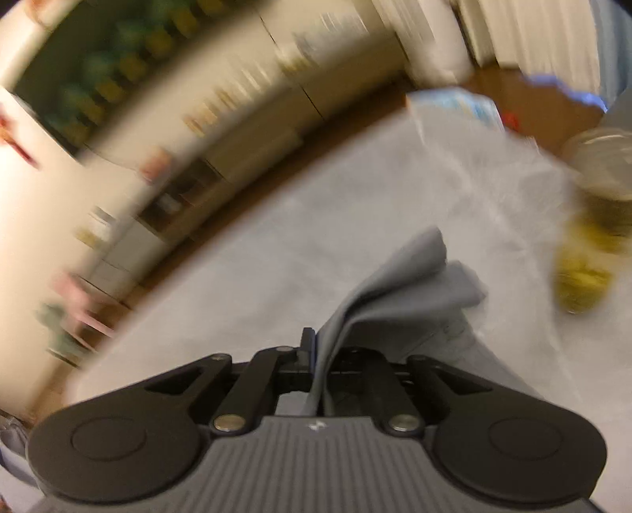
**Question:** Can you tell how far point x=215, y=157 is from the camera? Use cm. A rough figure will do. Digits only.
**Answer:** 133

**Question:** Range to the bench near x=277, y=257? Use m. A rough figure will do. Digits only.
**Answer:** 0.45

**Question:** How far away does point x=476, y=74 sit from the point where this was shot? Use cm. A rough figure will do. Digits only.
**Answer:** 136

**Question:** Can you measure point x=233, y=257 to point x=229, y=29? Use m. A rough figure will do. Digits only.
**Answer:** 1.54

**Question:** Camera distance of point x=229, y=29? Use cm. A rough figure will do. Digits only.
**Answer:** 118

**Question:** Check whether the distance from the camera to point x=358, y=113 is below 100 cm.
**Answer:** no

